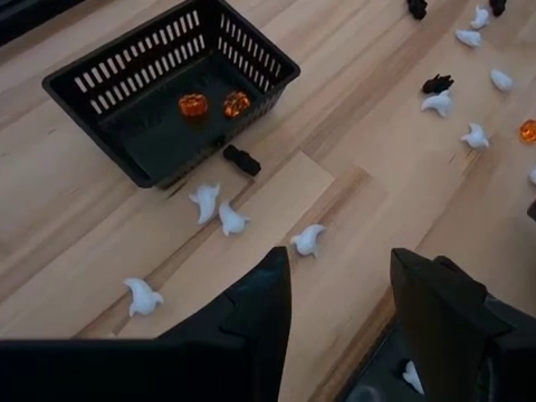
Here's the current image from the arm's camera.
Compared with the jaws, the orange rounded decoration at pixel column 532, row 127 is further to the right in the image.
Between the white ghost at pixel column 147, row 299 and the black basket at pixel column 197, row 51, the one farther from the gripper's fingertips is the black basket.
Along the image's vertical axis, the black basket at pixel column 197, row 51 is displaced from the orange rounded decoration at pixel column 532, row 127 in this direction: up.
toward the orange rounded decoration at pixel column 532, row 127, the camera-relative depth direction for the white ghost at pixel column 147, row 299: farther
